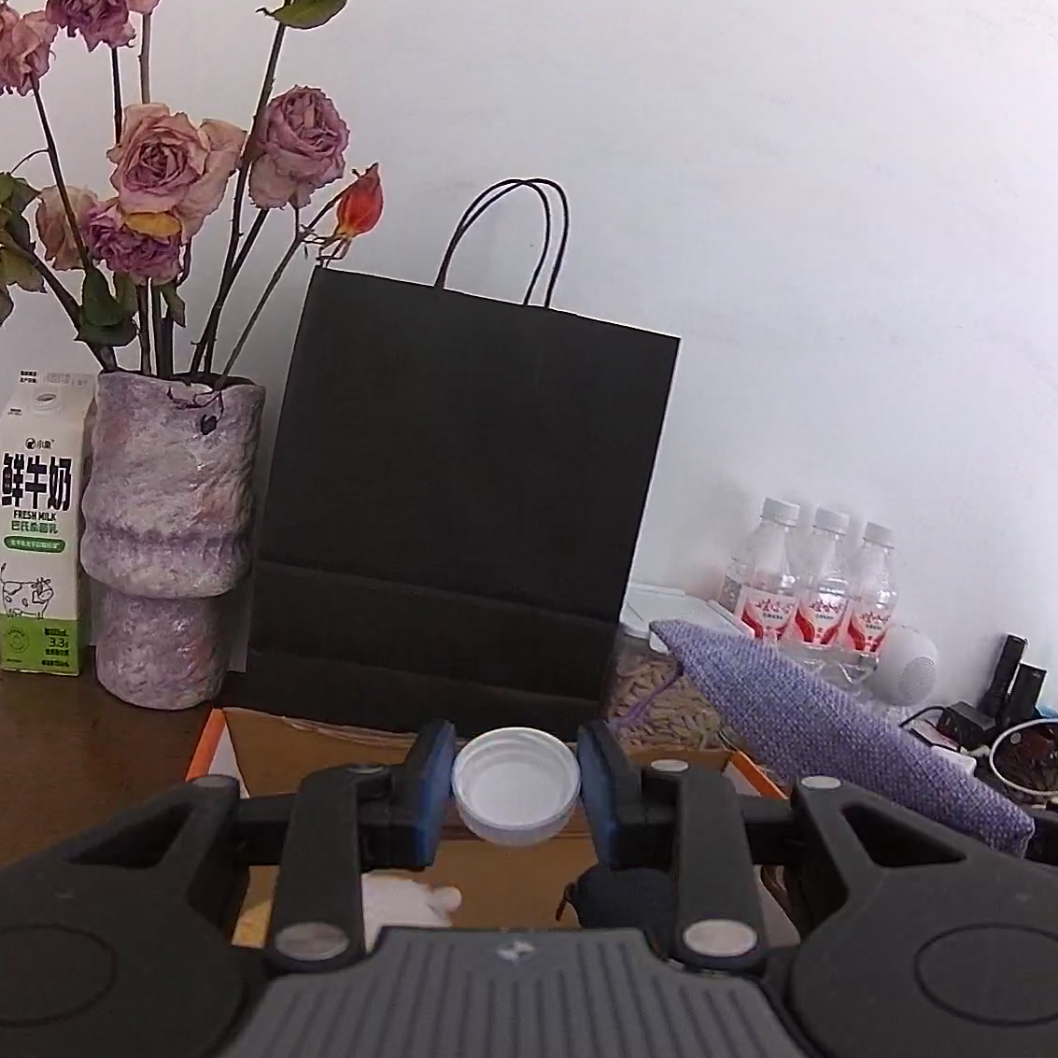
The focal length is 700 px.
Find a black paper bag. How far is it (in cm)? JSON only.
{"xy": [460, 539], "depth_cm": 46.5}
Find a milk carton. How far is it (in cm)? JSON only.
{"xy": [38, 539], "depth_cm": 42.8}
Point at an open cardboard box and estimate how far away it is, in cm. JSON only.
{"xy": [298, 738], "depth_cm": 37.0}
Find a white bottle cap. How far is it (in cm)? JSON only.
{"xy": [517, 786], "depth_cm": 12.5}
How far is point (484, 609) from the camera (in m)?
0.478
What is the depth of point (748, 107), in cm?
50.6
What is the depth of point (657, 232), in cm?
53.0
